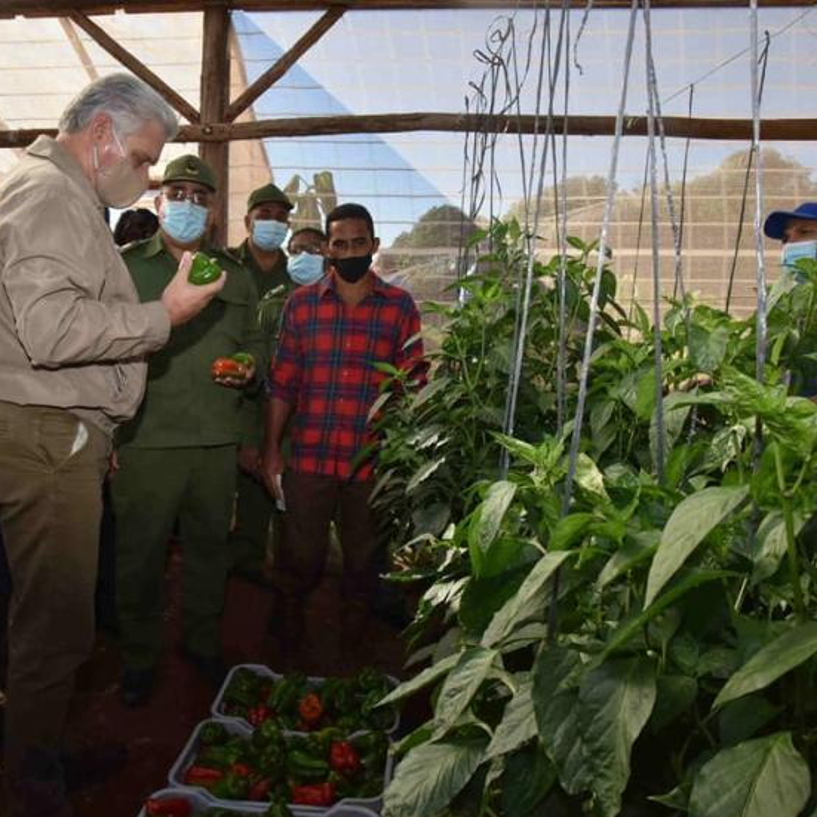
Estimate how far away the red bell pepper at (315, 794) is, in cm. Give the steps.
Endpoints: (292, 794), (334, 794)
Real size ≈ 12.2 cm
Apparent size = 334 - 292 = 42 px
Focal length ≈ 930 px
Distance = focal length · real size / apparent size = 930 · 12.2 / 42 = 270.1 cm
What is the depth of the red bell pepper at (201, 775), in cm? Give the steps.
Endpoints: (185, 774), (223, 775)
Real size ≈ 11.4 cm
Apparent size = √((223 - 185)² + (775 - 774)²) = 38 px
Distance = focal length · real size / apparent size = 930 · 11.4 / 38 = 279.0 cm
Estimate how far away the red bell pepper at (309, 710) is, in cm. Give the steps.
Endpoints: (311, 692), (311, 728)
Real size ≈ 12.6 cm
Apparent size = 728 - 692 = 36 px
Distance = focal length · real size / apparent size = 930 · 12.6 / 36 = 325.5 cm
